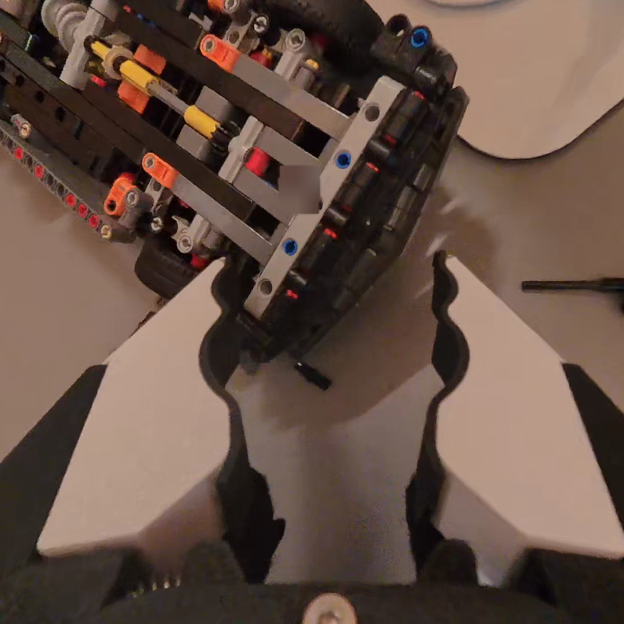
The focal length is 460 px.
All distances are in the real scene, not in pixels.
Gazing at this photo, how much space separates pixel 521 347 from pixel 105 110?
17.9 centimetres

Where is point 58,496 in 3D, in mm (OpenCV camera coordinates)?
(-36, 26, 68)

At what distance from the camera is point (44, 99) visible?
0.670 feet

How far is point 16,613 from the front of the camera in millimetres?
56

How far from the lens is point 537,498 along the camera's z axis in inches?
2.58

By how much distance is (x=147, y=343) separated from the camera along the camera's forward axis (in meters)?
0.097

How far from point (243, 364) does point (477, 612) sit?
14.6 centimetres

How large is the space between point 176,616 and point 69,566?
1.8 centimetres

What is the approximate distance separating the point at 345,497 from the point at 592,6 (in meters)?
0.238

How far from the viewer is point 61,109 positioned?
0.661 ft

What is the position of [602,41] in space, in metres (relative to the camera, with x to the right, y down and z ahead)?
(0.128, -0.118, 0.194)

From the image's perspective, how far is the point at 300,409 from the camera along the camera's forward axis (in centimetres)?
19.0

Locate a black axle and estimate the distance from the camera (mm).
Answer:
[585, 286], 165 mm

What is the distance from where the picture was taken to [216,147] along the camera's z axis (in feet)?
0.550

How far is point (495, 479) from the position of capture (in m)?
0.068
